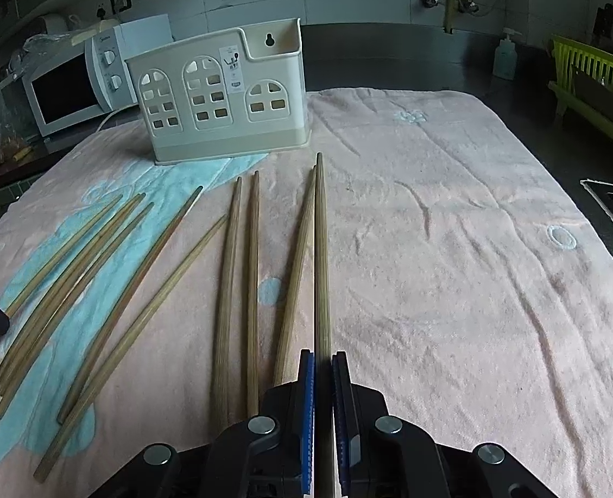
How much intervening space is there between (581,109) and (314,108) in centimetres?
51.4

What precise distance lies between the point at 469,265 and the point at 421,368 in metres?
0.085

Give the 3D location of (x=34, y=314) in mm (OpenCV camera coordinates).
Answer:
(-227, 48, 206)

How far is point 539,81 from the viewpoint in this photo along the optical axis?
0.678 meters

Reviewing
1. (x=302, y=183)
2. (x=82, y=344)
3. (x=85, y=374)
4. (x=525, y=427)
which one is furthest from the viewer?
(x=302, y=183)

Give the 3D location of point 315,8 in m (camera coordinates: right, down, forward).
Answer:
(0.021, -0.770, 0.865)

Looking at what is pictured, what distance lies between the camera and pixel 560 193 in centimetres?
26.0

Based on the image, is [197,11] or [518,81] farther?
[197,11]

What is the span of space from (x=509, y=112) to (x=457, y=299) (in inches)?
19.75

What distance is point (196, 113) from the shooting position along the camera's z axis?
0.333 metres

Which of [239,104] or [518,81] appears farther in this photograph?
[518,81]

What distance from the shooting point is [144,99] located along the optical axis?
32.6 cm

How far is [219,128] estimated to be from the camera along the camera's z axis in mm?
343

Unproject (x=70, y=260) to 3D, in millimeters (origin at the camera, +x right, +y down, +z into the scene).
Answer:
(-223, 6, 259)

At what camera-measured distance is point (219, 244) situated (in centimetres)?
24.6

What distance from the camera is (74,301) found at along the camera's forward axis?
0.713 ft

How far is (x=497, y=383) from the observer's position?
13.9 centimetres

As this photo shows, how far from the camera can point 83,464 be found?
12.3cm

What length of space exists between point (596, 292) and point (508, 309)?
0.083 meters

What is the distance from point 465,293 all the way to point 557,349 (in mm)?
69

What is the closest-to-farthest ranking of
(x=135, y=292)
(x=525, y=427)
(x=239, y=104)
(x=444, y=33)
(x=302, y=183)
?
1. (x=525, y=427)
2. (x=135, y=292)
3. (x=302, y=183)
4. (x=239, y=104)
5. (x=444, y=33)

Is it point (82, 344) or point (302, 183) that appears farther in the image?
point (302, 183)

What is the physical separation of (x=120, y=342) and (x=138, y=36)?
2.981 ft
